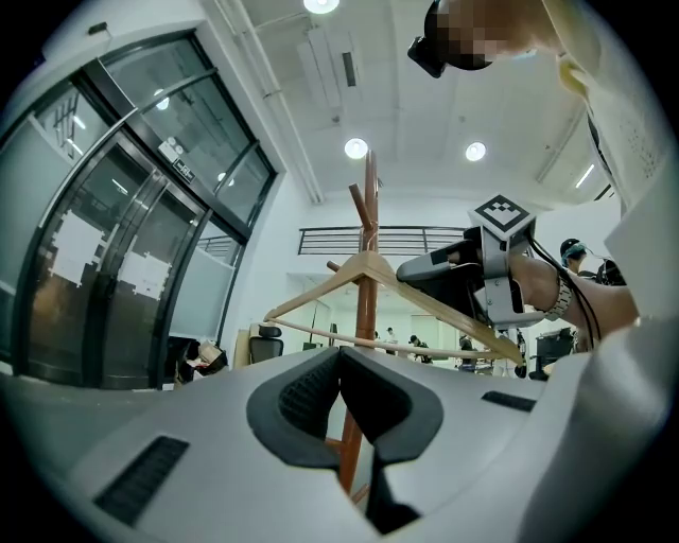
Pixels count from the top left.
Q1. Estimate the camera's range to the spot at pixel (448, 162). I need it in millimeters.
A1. Roughly 3363 mm.

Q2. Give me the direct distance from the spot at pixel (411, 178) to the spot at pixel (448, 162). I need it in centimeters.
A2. Somewhere around 114.0 cm.

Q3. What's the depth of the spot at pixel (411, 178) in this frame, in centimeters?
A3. The camera is 408.0 cm from the spot at pixel (411, 178).

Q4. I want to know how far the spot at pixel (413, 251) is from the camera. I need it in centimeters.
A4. About 357.1 cm.

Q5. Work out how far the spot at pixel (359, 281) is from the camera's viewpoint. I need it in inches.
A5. Close to 10.8 in.

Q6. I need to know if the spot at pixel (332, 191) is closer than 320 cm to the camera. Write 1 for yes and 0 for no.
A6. 0

